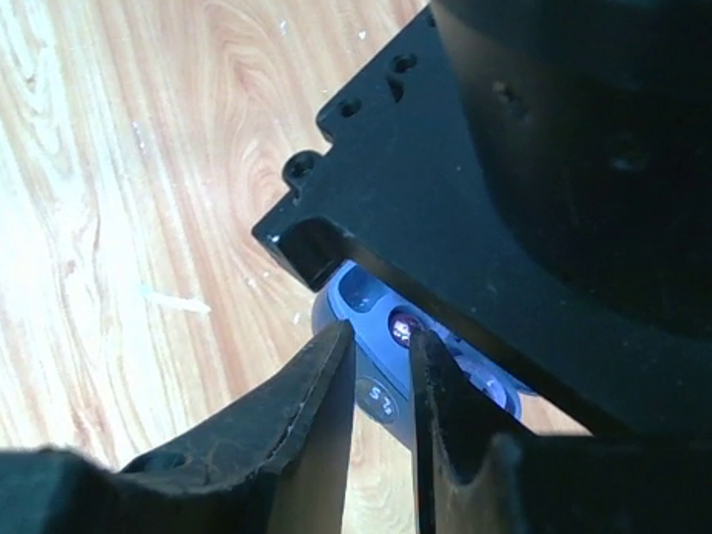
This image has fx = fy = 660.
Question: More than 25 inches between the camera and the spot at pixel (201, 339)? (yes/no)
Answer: No

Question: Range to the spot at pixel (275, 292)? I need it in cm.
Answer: About 31.1 centimetres.

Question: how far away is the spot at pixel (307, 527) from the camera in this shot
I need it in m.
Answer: 0.096 metres or so.

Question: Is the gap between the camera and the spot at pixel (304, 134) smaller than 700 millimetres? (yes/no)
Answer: Yes

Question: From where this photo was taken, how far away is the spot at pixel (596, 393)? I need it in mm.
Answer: Maybe 58 millimetres.

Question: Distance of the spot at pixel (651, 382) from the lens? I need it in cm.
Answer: I'd estimate 5.6 centimetres.

